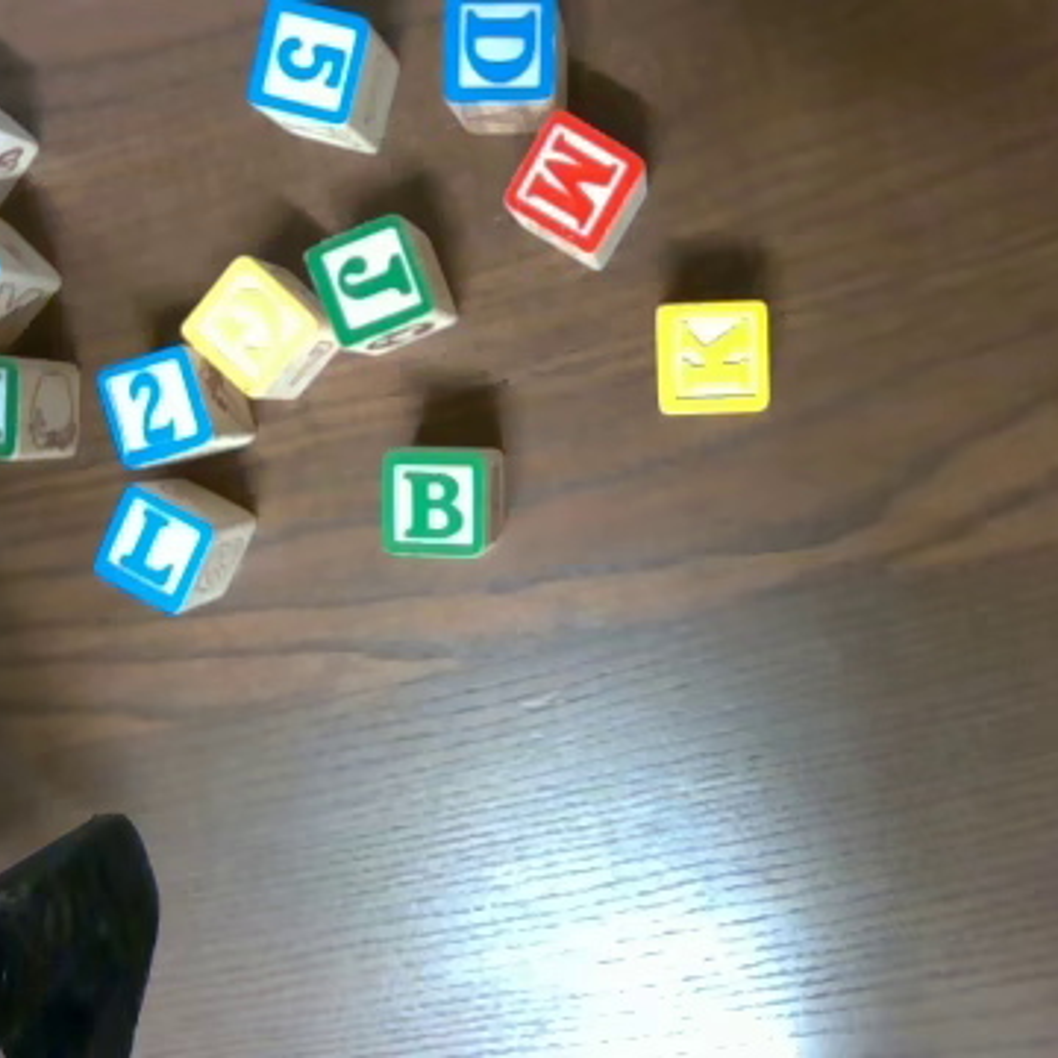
(1) What's the actual width across the yellow cube at column 254, row 327?
Solution: The width of the yellow cube at column 254, row 327 is 37 mm.
(2) How far does the block at column 171, row 556 lie from the point of view of this shot?
Solution: Along the camera's viewing axis, the block at column 171, row 556 is 282 mm out.
